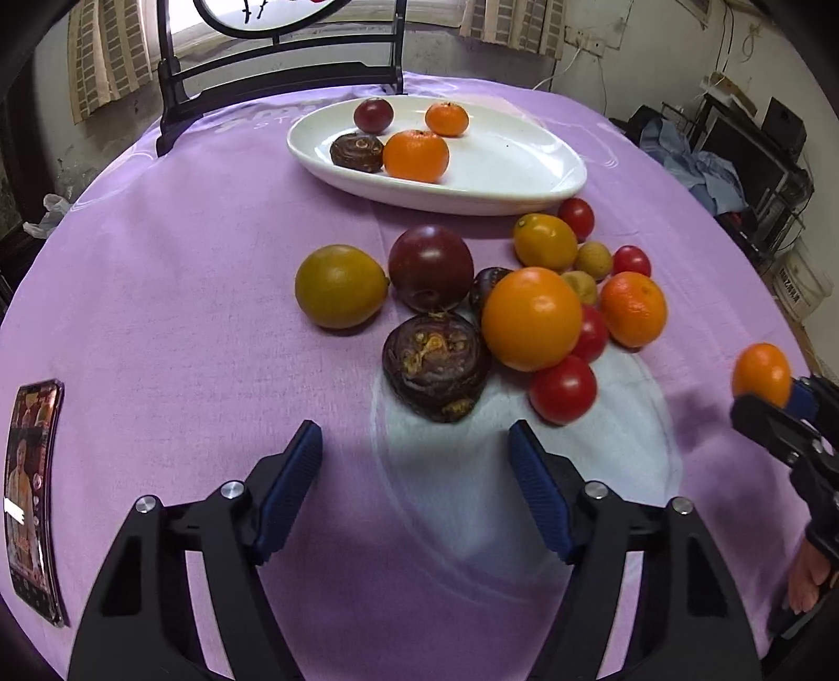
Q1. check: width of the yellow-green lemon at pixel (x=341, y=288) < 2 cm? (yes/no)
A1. no

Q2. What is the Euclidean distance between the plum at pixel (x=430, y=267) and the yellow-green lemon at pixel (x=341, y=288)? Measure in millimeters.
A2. ~39 mm

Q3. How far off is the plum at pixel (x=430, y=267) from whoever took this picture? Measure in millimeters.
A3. ~136 mm

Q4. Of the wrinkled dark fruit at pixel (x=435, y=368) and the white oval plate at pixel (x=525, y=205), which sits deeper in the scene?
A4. the white oval plate

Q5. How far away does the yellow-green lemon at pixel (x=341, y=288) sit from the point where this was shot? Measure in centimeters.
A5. ~13.0 cm

